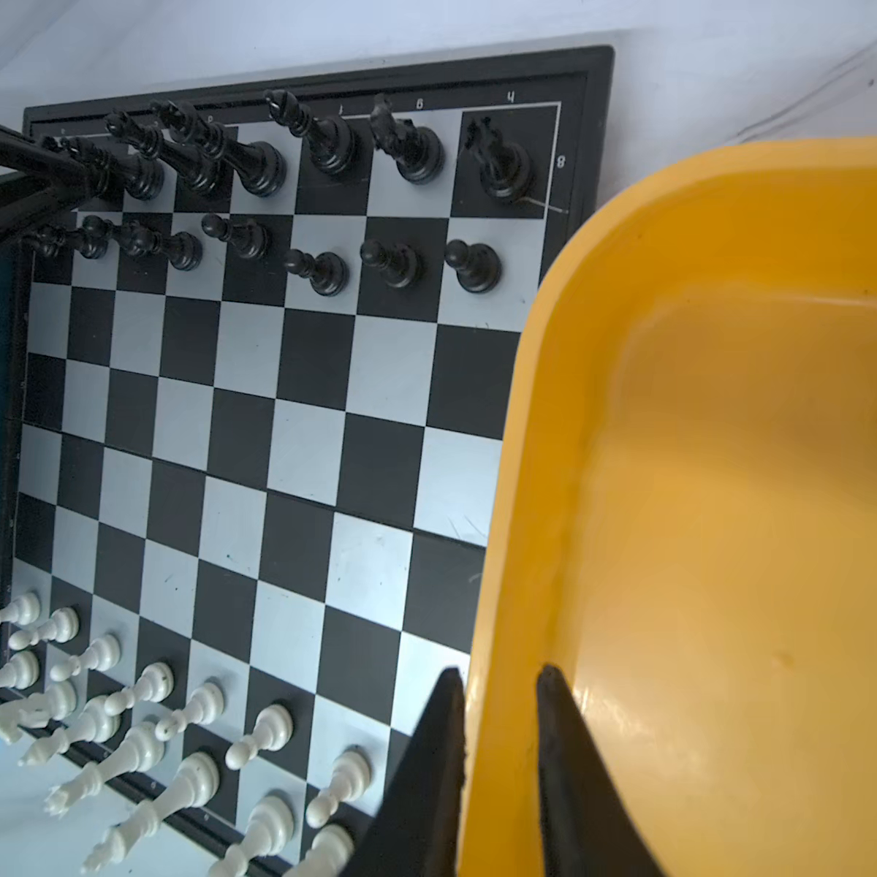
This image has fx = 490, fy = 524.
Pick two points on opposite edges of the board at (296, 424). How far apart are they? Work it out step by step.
Actual size: about 27.6 cm
Edges: (272, 790), (319, 76)
Size in the image = sqrt((319 - 272)^2 + (790 - 76)^2) = 716 px
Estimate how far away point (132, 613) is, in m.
0.24
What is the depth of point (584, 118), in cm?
15.8
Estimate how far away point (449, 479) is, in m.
0.18
